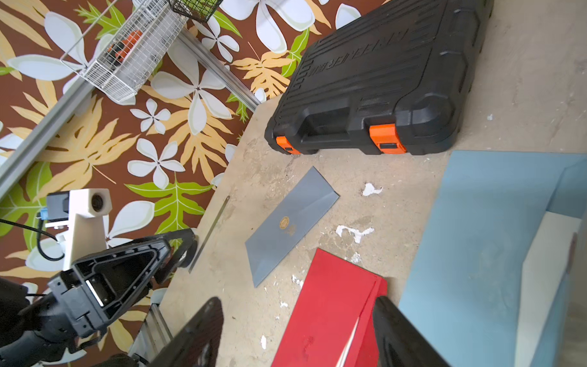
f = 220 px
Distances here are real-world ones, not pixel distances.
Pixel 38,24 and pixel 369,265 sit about 0.83 metres from each other.
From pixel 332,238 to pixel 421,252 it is 0.12 metres.
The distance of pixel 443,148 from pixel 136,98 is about 0.76 metres.
